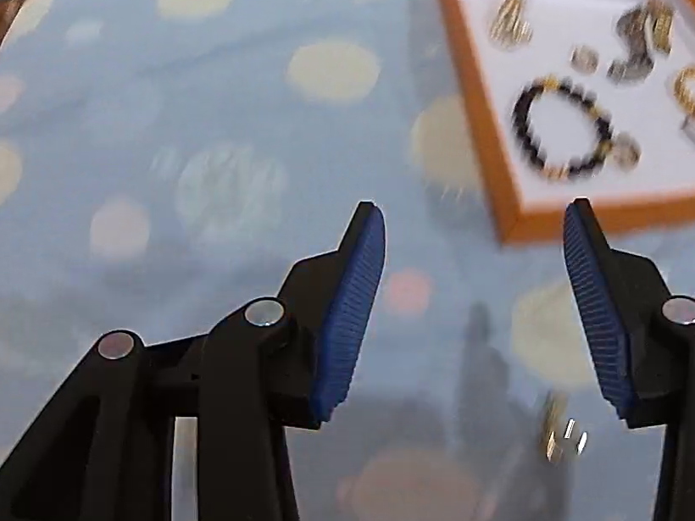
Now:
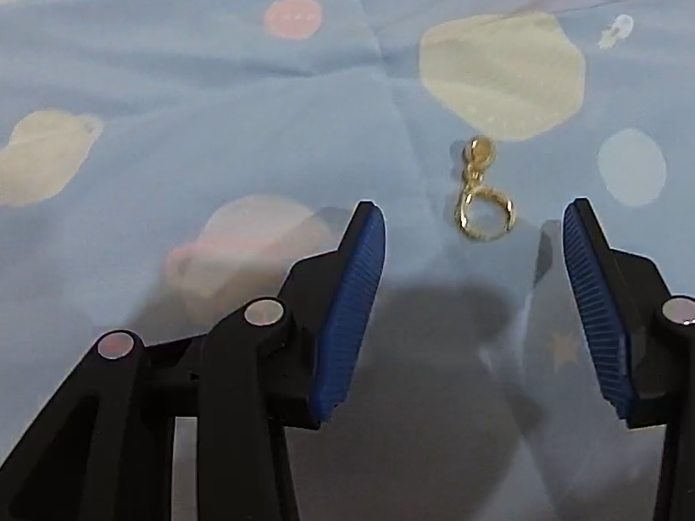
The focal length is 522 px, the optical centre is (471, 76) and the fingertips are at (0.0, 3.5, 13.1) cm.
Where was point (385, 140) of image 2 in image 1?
[488, 394]
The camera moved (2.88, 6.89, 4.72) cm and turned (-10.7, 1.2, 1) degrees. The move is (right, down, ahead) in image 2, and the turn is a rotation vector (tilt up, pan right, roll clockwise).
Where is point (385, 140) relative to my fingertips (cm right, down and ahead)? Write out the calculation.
Same point in image 1: (488, 394)
Lens distortion: too large to triangulate
Depth by eye ≈ 14.1 cm
Right of the camera = (x - centre x) * depth / focal length = (385 - 471) * 14.1 / 522 = -2.3 cm
Down from the camera = (y - centre y) * depth / focal length = (140 - 76) * 14.1 / 522 = 1.7 cm
From the fingertips = (right, down, depth) - fingertips = (-2.3, 1.7, 14.1) - (0.0, 3.5, 13.1) = (-2.3, -1.8, 1.0) cm
Would closing now pinch that exact spot? maybe
